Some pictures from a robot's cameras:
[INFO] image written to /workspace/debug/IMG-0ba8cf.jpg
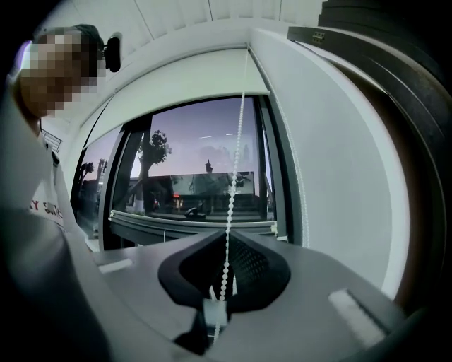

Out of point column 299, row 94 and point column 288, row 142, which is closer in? point column 299, row 94
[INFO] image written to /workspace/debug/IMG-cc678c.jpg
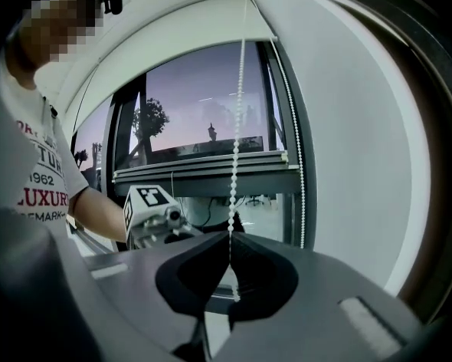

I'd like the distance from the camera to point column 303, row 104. 26.8 centimetres
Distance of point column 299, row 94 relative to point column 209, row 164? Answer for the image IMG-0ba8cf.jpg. 45.1 centimetres
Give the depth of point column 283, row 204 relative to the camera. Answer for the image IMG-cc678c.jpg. 50.4 centimetres
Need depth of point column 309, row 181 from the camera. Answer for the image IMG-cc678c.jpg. 27.9 centimetres
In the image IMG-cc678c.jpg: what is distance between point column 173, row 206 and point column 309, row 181 33.9 centimetres
